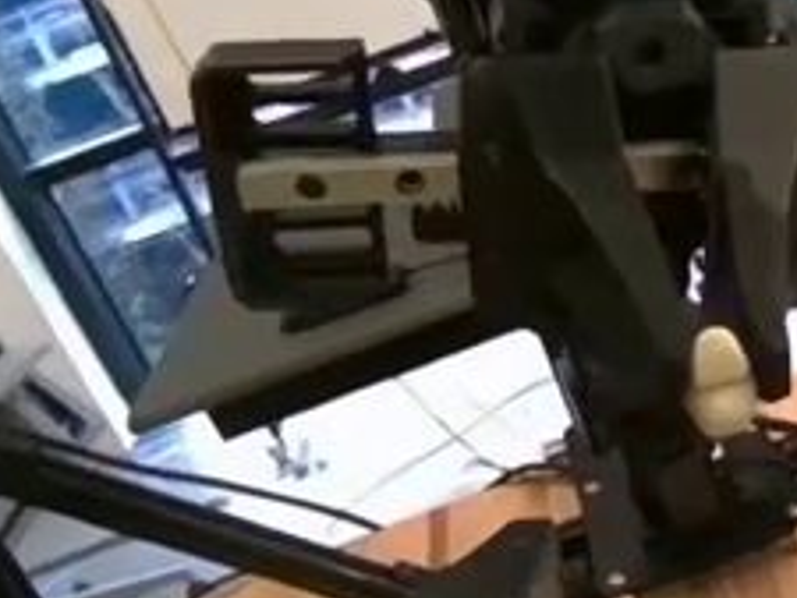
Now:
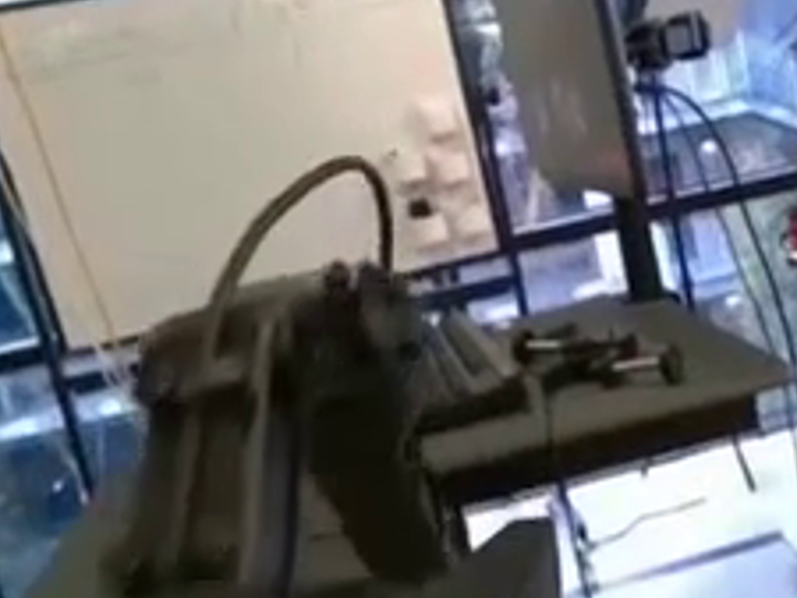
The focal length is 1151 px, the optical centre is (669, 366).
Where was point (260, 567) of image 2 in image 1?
moved
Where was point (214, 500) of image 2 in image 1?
moved
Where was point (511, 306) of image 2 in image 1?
hidden
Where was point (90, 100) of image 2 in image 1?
out of view
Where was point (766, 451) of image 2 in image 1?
out of view
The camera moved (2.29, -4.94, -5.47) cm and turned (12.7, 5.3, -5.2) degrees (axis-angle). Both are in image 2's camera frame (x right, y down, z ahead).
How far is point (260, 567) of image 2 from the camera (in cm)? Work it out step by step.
Same point in image 1: it moved, so can't triangulate
Depth by eye ≈ 32.9 cm
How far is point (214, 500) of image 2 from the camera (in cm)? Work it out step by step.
Same point in image 1: it moved, so can't triangulate
Depth by eye ≈ 34.1 cm
